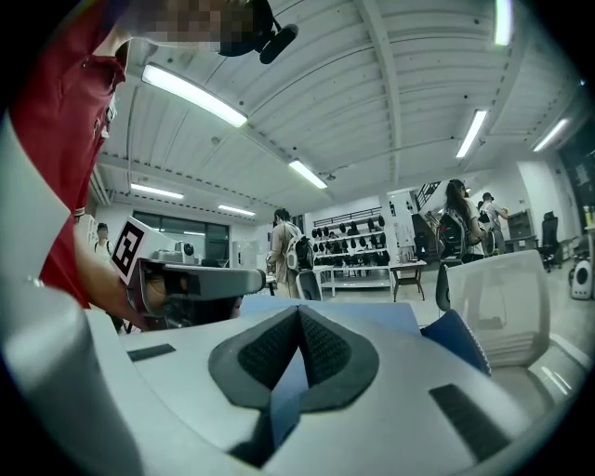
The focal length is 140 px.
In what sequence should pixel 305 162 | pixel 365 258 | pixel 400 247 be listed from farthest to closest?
pixel 400 247 → pixel 365 258 → pixel 305 162

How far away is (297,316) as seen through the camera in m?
0.102

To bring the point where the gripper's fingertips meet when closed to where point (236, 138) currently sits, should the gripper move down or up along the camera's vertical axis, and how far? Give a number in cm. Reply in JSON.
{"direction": "up", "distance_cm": 171.9}

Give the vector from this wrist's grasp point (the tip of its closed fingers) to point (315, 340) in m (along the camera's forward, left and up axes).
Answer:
(-0.029, -0.017, -0.014)

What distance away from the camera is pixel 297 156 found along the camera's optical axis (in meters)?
2.640

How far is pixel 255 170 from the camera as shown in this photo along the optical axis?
2907mm

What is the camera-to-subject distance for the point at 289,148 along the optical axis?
239.2 cm

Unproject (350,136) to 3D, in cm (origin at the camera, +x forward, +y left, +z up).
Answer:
(210.8, -90.0, 178.3)

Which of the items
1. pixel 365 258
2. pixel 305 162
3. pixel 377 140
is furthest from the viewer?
pixel 365 258

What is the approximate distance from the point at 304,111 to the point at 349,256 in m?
3.291

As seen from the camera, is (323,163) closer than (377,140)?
No

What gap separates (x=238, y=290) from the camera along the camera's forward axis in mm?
107

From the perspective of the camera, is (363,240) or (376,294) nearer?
(376,294)

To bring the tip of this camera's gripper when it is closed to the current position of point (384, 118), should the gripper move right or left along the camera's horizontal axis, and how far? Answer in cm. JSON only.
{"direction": "right", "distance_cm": 137.3}

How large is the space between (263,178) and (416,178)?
13.078ft

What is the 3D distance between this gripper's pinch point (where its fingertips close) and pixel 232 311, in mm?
58

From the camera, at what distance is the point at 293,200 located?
14.654ft

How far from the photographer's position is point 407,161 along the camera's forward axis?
2.512m

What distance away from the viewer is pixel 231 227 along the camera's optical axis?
16.285 ft

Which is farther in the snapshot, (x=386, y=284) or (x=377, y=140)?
(x=386, y=284)

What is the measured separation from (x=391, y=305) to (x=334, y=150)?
2.850 meters

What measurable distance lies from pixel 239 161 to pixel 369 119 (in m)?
2.525

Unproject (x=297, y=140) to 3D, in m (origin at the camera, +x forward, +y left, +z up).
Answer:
(2.221, 0.027, 1.704)

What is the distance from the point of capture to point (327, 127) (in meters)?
1.948

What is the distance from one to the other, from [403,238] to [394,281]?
2003 mm

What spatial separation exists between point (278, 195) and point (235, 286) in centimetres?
427.1

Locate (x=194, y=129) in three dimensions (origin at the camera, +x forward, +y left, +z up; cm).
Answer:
(160.9, 168.5, 171.5)
